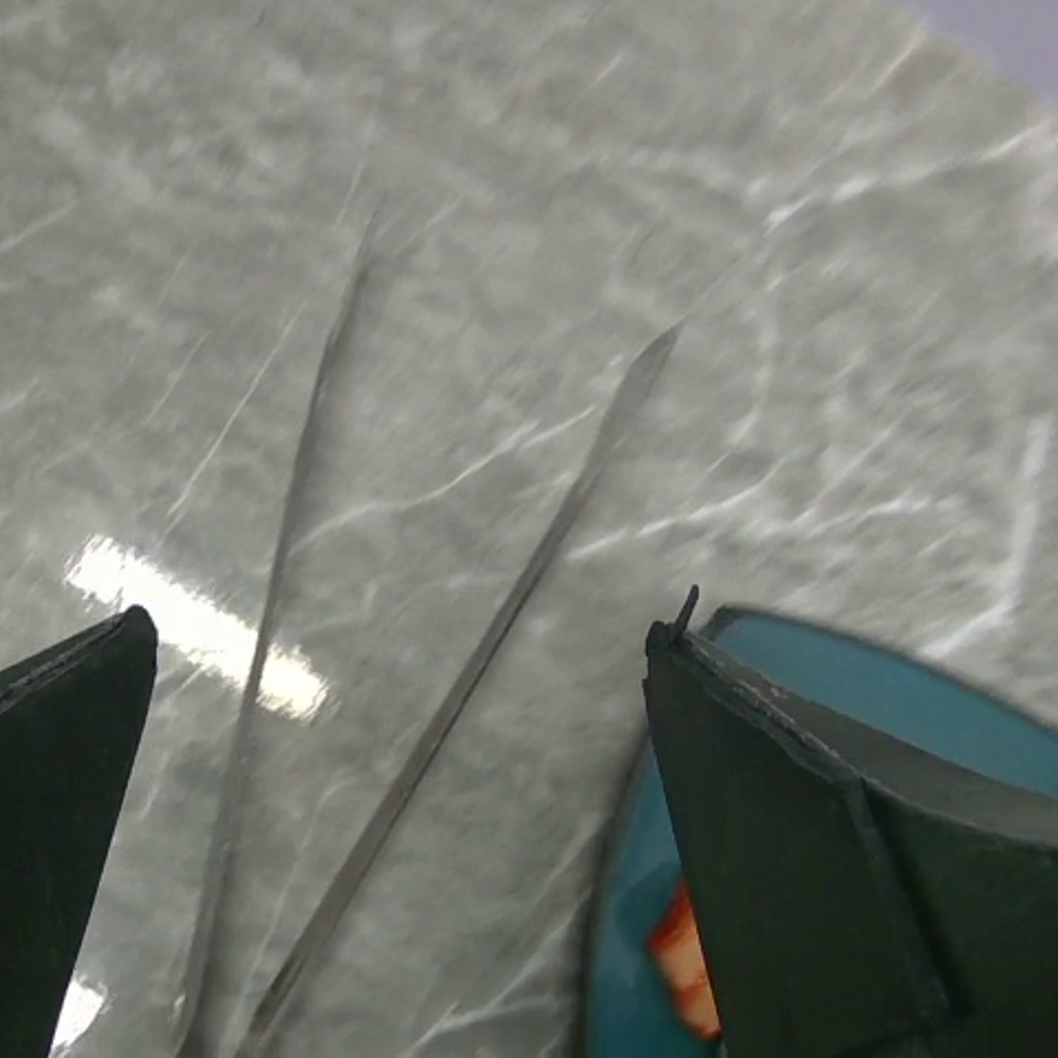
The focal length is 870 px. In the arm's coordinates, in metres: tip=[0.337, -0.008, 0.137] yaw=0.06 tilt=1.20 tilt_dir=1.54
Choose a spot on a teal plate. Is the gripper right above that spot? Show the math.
Teal plate: pixel (966, 726)
Going straight down, the gripper lands at: (314, 712)
Error right in the picture: about 0.217 m
Error up in the picture: about 0.001 m
Picture right, in the arm's axes = (cos(yaw), sin(yaw)) = (cos(0.06), sin(0.06)) = (0.998, 0.060)
Picture up, in the arm's axes = (-sin(yaw), cos(yaw)) = (-0.060, 0.998)
Move = error right * picture right + error up * picture up = 0.217 * (0.998, 0.060) + 0.001 * (-0.060, 0.998) = (0.217, 0.014) m
Target = tip + move = (0.337, -0.008) + (0.217, 0.014) = (0.554, 0.006) m
Distance to move = sqrt(0.217^2 + 0.014^2) = 0.217 m
Lined up (within 0.02 m)? 0.217 >= 0.02, so no
